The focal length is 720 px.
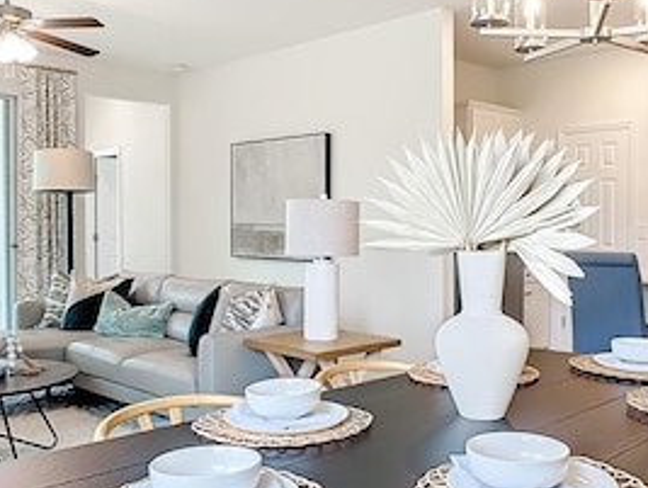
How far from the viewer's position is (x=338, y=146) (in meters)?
5.57

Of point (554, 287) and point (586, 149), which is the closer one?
point (554, 287)

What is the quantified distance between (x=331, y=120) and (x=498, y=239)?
163 inches

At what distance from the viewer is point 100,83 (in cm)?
670

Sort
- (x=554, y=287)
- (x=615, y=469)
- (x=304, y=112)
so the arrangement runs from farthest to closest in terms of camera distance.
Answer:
1. (x=304, y=112)
2. (x=554, y=287)
3. (x=615, y=469)

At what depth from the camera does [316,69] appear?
5.77 meters

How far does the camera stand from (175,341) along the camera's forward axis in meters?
5.10

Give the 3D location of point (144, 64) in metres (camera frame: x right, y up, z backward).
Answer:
(-1.62, 1.66, -6.81)

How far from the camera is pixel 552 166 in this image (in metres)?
1.59

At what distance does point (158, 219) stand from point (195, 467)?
257 inches

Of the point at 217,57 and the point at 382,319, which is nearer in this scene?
the point at 382,319

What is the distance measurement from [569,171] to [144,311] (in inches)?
165

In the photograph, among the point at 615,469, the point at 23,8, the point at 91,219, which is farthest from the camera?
the point at 91,219

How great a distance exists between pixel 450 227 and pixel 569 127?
4916 mm

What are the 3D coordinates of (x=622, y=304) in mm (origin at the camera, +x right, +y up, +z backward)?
(1560, -312, -3643)

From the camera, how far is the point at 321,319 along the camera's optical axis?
4072mm

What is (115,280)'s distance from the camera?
597 cm

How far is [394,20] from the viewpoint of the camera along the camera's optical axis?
16.8ft

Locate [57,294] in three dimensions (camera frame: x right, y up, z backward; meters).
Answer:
(-2.05, -0.39, -5.85)

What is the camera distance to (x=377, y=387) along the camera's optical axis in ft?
6.62

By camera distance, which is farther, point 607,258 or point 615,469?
point 607,258

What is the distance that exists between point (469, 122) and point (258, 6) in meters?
2.05

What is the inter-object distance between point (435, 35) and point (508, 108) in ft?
6.39
